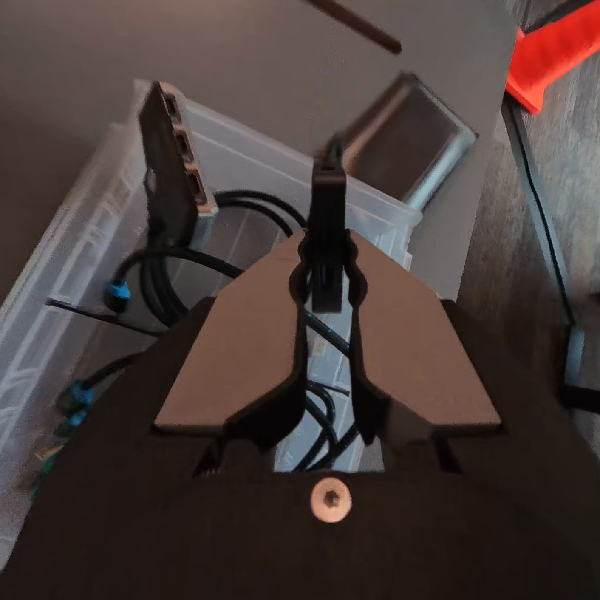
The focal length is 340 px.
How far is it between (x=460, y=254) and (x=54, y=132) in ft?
1.333

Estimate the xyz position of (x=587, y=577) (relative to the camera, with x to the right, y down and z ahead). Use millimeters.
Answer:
(36, 34, 44)

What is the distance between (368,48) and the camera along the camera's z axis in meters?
0.363

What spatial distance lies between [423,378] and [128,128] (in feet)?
0.775

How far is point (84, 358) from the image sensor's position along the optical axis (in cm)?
28.9

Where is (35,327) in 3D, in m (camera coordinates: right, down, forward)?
(-0.149, 0.013, 0.213)

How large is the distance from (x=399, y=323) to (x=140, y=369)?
0.199 ft

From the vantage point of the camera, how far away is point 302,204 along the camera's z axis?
30.4cm

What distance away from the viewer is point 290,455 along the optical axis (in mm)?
318

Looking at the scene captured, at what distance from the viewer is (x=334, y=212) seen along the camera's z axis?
0.402ft

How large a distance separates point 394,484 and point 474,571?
0.013 meters

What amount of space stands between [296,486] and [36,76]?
38.7cm

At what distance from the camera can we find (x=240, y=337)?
0.281ft

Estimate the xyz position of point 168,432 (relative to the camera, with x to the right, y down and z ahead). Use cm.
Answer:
(-2.3, 2.4, 6.8)

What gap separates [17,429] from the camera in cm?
24.4

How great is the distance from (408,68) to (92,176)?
368mm

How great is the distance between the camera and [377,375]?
2.92 inches

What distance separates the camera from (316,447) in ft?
0.819
